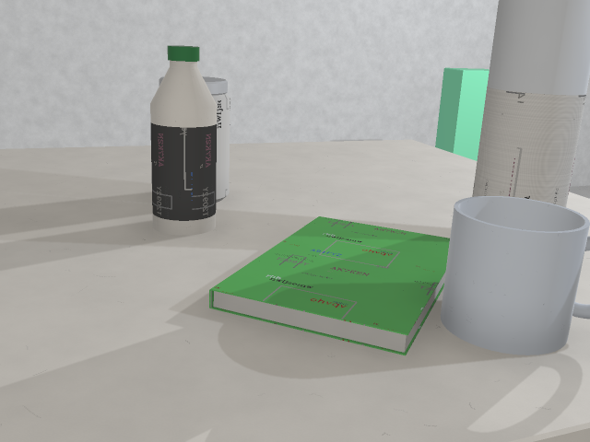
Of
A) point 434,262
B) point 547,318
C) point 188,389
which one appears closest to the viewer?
point 188,389

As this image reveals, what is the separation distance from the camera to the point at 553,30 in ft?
1.75

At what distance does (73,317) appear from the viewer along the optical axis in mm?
441

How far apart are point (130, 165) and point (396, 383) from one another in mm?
632

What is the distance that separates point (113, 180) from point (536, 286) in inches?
22.74

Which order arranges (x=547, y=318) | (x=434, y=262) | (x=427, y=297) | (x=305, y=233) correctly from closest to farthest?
1. (x=547, y=318)
2. (x=427, y=297)
3. (x=434, y=262)
4. (x=305, y=233)

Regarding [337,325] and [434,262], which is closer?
[337,325]

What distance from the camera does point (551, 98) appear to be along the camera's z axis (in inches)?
21.68

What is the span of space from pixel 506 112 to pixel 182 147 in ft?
0.98

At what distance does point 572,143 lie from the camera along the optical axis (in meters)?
0.57

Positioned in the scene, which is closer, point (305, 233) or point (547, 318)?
point (547, 318)

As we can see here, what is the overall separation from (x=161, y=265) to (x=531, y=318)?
299mm

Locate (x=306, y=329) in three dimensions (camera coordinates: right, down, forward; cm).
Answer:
(0.8, 7.5, 43.8)

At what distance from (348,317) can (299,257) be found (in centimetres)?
11.6

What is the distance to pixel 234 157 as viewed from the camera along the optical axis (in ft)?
3.27

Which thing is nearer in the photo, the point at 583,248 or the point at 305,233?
the point at 583,248

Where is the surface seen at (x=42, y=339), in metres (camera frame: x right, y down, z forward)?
(-0.163, 0.077, 0.409)

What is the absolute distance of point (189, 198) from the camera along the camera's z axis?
0.61 meters

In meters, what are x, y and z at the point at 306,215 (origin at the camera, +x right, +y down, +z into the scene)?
(0.013, -0.006, 0.704)

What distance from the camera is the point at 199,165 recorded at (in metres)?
0.61

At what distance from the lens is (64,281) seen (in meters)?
0.50

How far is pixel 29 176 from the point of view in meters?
0.82

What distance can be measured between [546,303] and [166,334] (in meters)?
0.25
